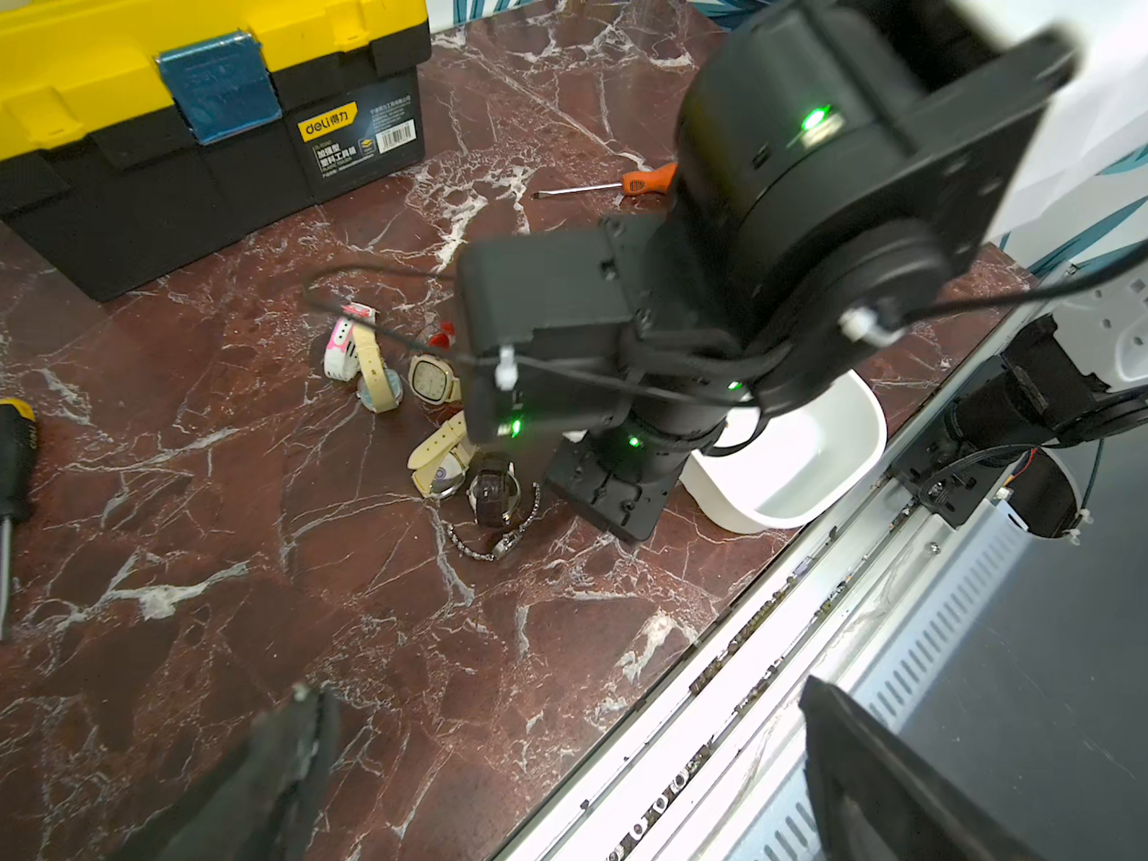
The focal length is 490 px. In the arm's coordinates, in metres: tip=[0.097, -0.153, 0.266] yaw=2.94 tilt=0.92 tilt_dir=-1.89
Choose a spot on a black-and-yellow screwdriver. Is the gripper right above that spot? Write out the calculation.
Black-and-yellow screwdriver: at (6, 479)
Going straight down, the gripper lands at: (511, 686)
Error right in the image ≈ -0.349 m
Error up in the image ≈ 0.121 m
Image right, in the arm's axes = (cos(yaw), sin(yaw)) = (cos(2.94), sin(2.94)) = (-0.980, 0.200)
Image up, in the arm's axes = (-sin(yaw), cos(yaw)) = (-0.200, -0.980)
Move = error right × image right + error up × image up = -0.349 × (-0.980, 0.200) + 0.121 × (-0.200, -0.980) = (0.318, -0.188) m
New position = tip + move = (0.097, -0.153) + (0.318, -0.188) = (0.415, -0.341) m
Distance to move = √(0.318² + (-0.188)²) = 0.369 m
Lined up (within 0.02 m)? 0.369 ≥ 0.02, so no
